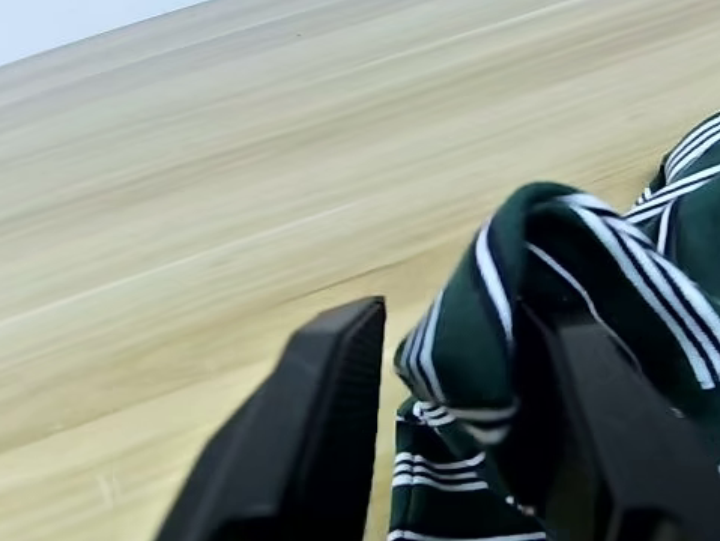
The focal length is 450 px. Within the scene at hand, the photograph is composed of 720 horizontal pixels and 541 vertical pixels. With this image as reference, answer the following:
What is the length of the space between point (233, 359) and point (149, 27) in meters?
0.545

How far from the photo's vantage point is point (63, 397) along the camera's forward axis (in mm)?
195

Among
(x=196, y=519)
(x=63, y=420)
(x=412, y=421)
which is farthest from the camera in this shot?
(x=63, y=420)

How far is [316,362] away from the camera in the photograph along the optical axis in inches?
2.69

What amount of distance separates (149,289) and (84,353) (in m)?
0.040

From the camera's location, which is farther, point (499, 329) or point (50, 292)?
point (50, 292)

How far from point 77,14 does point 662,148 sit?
0.636 meters

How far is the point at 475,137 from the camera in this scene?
0.267m

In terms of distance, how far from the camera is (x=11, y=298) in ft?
0.847

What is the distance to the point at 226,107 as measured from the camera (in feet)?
1.259

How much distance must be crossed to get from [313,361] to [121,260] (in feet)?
0.741

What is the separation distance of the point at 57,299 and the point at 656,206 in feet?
0.902

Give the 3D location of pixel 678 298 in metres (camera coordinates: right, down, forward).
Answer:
(0.068, 0.006, 0.091)

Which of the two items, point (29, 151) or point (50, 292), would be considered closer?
point (50, 292)

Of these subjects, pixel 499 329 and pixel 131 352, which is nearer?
pixel 499 329

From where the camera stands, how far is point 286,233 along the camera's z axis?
9.57 inches

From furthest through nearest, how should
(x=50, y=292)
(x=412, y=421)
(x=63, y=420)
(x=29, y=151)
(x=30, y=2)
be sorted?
1. (x=30, y=2)
2. (x=29, y=151)
3. (x=50, y=292)
4. (x=63, y=420)
5. (x=412, y=421)

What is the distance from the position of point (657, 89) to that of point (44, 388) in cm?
34.8

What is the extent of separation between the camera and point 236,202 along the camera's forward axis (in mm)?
277

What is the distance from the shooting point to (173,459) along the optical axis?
161mm

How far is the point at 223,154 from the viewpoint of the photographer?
0.326 m

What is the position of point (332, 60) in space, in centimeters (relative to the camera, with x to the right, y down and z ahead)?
(-2.2, -18.0, 40.4)

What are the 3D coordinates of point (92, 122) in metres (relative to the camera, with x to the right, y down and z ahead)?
(-0.229, -0.127, 0.429)
